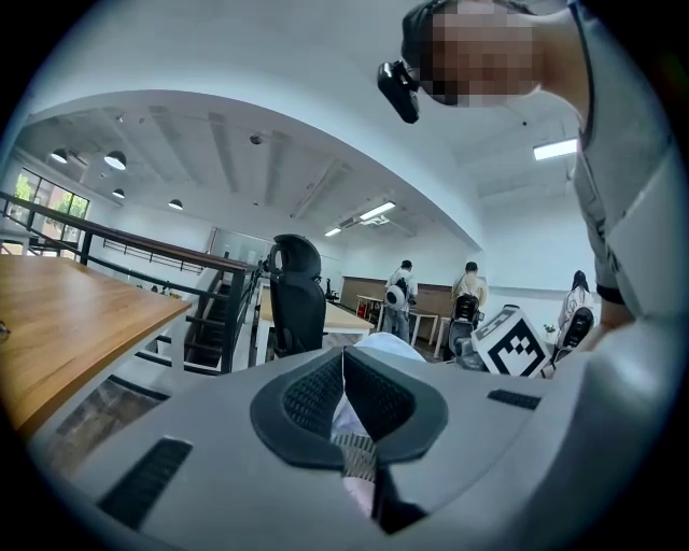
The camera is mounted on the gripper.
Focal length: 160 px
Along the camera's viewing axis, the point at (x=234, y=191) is 490 centimetres out.
